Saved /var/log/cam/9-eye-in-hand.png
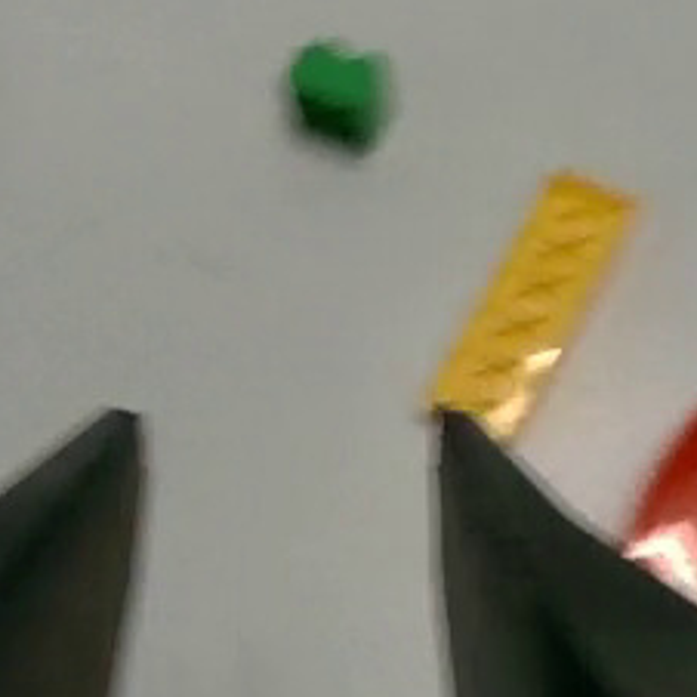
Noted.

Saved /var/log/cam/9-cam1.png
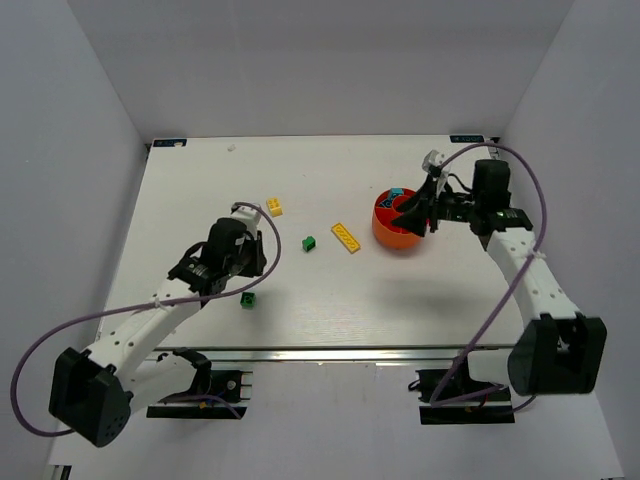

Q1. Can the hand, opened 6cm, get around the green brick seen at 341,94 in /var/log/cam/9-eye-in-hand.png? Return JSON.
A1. {"result": true}

